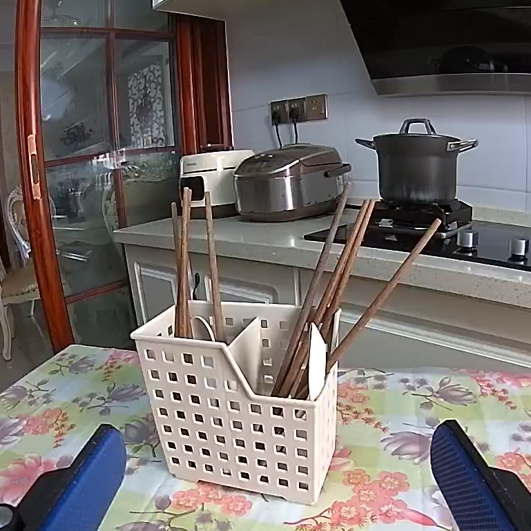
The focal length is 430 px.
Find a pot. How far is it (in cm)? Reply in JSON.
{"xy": [416, 165], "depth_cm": 85.6}
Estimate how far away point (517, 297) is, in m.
0.574
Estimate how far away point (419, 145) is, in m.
0.835
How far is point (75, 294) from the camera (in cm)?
146.5
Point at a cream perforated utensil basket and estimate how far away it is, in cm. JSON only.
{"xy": [217, 417], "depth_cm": 32.4}
